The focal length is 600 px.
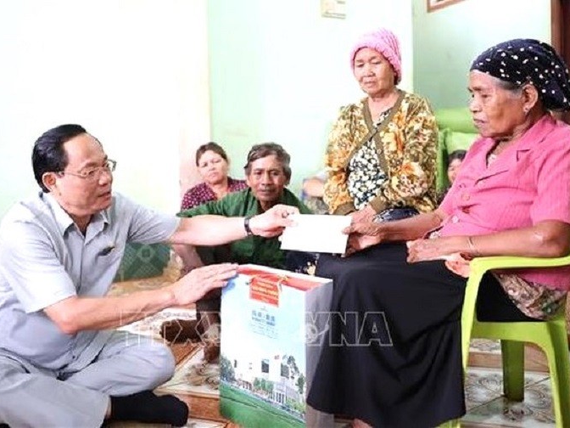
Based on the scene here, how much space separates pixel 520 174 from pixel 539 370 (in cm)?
99

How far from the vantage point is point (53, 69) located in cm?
364

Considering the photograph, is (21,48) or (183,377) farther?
(21,48)

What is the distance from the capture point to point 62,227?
1673 millimetres

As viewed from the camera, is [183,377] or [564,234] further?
[183,377]

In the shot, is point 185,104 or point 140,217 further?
point 185,104

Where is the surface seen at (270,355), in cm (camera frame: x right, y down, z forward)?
(-4, 38, 161)

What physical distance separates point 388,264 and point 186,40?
8.37ft

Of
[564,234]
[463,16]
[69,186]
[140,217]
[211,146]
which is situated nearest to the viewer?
[564,234]

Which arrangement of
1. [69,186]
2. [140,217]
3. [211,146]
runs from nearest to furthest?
[69,186]
[140,217]
[211,146]

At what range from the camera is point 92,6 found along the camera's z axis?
3.68 m

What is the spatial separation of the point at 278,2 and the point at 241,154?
0.99 meters

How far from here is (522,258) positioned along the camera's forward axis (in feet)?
4.57

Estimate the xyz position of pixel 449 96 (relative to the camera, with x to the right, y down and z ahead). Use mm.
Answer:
(1530, -1089, 5558)

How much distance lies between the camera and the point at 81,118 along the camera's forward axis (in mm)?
3724

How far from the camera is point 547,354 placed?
1.48 meters

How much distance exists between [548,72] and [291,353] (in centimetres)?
96

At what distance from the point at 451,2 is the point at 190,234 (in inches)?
174

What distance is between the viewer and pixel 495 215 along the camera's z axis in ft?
5.01

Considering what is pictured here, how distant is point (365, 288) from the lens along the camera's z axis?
4.82ft

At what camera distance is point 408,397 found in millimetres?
1427

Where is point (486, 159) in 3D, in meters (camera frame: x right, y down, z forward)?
(0.55, -0.15, 1.64)

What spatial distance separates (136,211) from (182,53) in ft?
6.41
